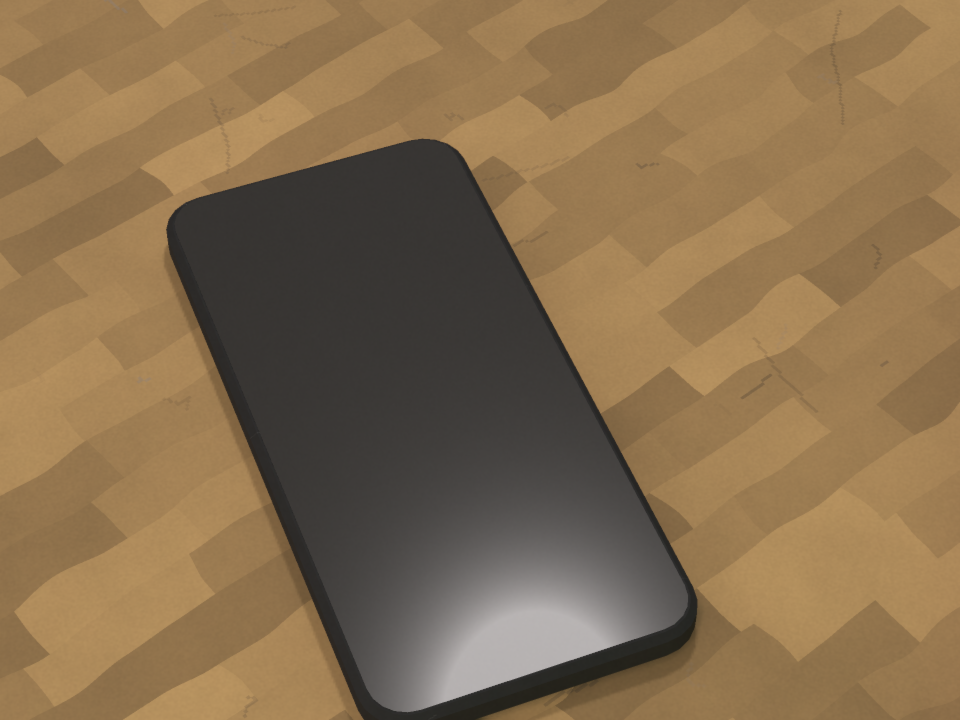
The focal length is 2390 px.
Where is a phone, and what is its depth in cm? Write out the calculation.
Location: (426, 437)
Opposite edges: (269, 493), (575, 367)
Size in pixels = sqrt((575 - 269)^2 + (493 - 367)^2) = 331 px
Real size ≈ 7.1 cm
Depth = focal length * real size / size in pixels = 2390 * 7.1 / 331 = 51.3 cm
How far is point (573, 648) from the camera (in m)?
0.465
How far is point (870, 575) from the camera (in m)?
0.487
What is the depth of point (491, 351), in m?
0.513
